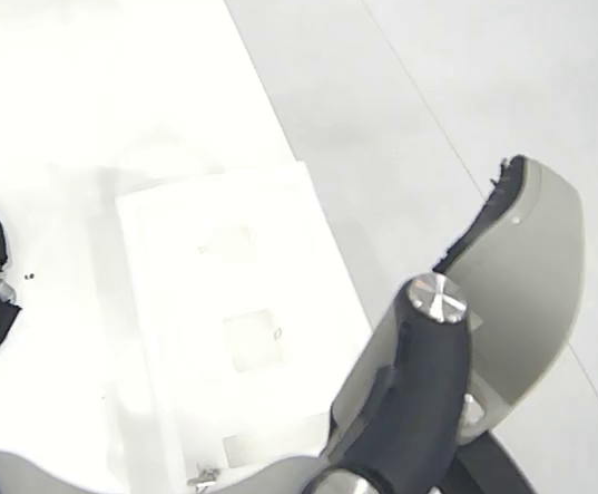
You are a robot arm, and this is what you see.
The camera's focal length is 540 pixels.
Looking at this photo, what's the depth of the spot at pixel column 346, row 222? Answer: 131.7 cm
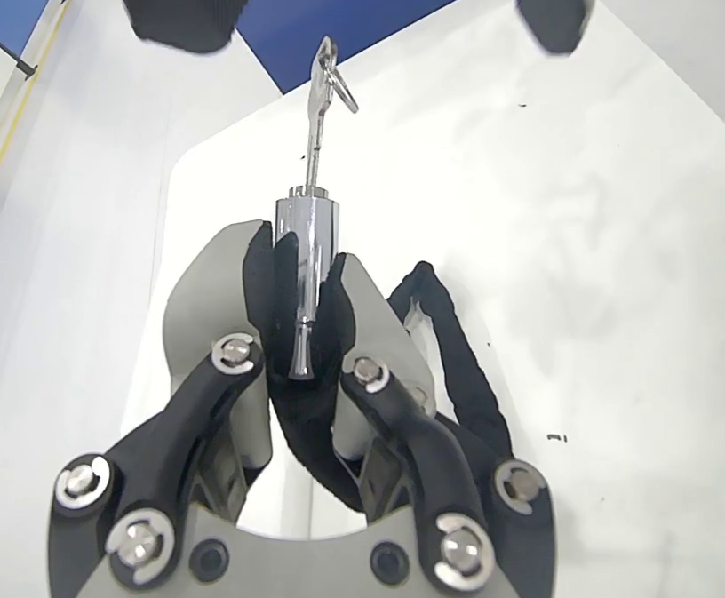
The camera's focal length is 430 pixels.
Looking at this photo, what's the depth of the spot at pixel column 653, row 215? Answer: 34.3 cm
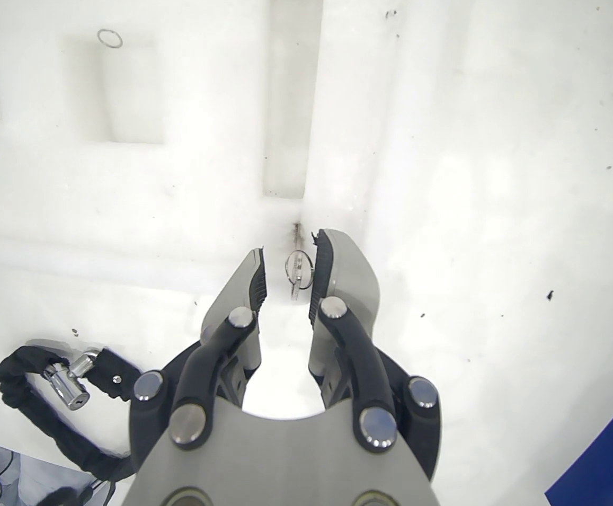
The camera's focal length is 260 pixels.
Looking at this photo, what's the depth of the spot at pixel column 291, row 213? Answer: 16.8 cm
